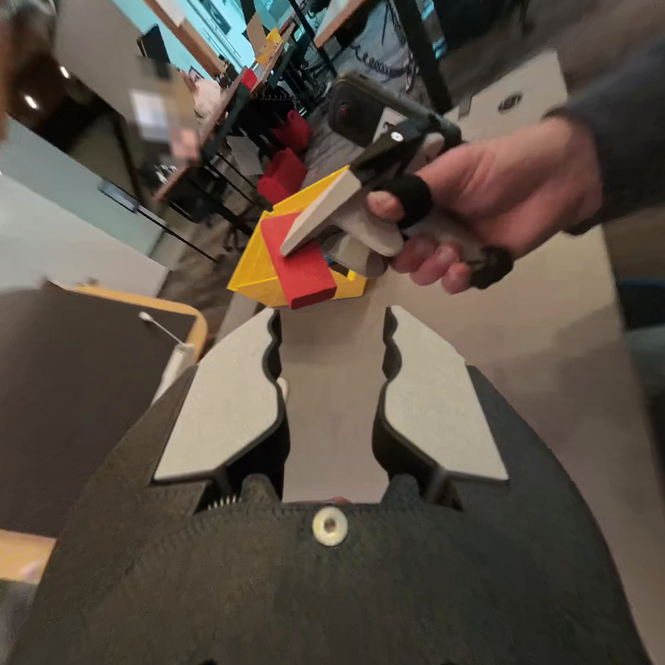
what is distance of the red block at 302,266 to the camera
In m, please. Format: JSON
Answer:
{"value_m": 0.172}
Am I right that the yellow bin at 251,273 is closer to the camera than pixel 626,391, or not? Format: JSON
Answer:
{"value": false}
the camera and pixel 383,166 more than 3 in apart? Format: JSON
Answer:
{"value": true}
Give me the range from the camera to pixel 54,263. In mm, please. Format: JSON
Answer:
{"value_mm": 3526}
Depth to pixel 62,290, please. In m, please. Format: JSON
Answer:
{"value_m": 0.416}
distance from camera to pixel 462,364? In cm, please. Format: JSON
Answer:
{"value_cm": 9.1}
